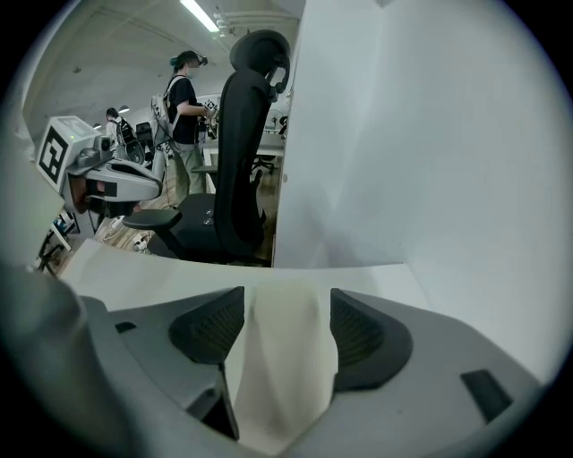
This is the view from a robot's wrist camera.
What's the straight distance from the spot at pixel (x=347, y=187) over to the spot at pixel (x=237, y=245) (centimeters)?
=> 46.8 cm
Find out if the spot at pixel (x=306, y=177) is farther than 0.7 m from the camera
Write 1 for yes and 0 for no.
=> 0
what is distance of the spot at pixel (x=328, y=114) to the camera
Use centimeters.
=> 26.9 cm
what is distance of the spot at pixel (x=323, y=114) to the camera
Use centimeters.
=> 27.0 cm
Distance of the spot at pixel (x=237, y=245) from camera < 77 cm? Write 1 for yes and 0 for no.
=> 1
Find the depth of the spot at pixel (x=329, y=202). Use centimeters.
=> 44.1 cm
